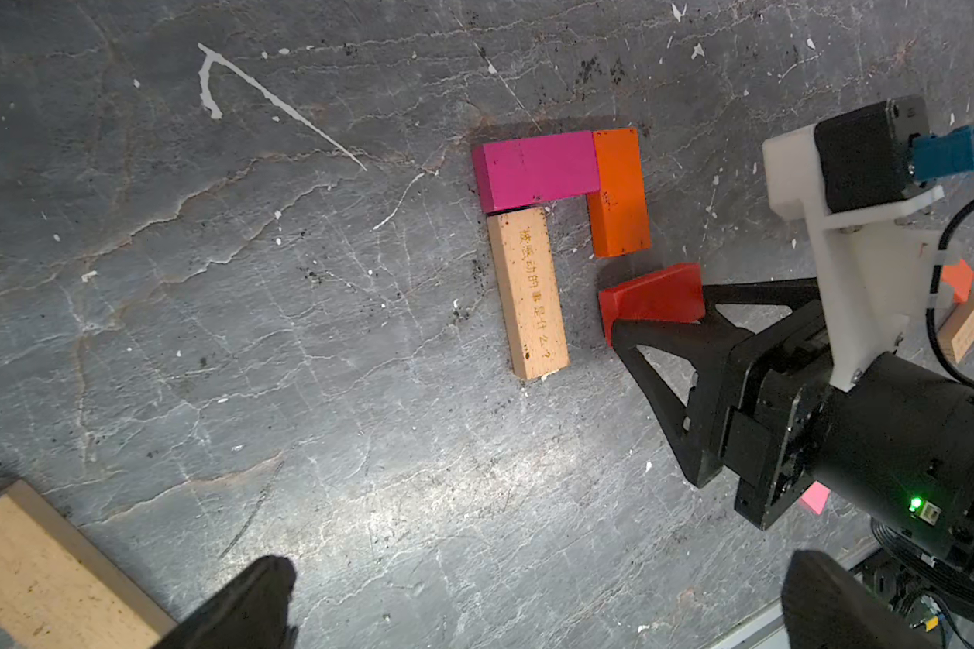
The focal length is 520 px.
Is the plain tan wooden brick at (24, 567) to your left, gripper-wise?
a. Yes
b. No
a

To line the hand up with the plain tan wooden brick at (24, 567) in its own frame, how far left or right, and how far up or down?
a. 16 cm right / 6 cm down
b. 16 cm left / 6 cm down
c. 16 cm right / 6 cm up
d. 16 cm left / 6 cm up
b

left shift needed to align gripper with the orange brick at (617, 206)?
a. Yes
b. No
b

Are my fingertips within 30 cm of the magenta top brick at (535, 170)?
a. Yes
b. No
a

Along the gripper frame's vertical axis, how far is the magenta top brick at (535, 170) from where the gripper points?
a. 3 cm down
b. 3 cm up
b

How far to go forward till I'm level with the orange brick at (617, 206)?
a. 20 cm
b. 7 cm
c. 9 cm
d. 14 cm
a

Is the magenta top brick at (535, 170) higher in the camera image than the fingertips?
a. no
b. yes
b

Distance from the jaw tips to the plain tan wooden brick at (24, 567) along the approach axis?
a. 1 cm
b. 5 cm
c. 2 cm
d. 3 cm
b

